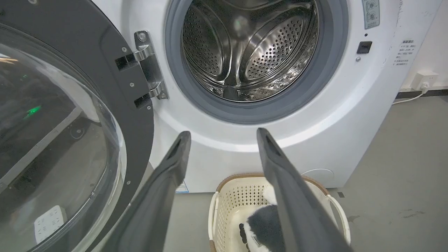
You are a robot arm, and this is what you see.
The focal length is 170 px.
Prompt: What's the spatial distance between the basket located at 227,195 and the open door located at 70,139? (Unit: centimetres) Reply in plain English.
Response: The segment joining the basket located at 227,195 and the open door located at 70,139 has a length of 41.2 centimetres.

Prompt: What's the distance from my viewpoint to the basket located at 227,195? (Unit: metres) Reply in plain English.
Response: Looking through the camera, the basket located at 227,195 is about 0.517 metres away.

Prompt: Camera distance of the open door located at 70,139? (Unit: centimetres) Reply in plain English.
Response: In camera coordinates, the open door located at 70,139 has a depth of 25.8 centimetres.

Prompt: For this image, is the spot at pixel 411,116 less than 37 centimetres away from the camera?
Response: no

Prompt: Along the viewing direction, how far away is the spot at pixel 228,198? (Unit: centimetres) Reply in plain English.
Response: The spot at pixel 228,198 lies at roughly 52.9 centimetres from the camera.

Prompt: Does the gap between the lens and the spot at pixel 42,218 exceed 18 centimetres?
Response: yes

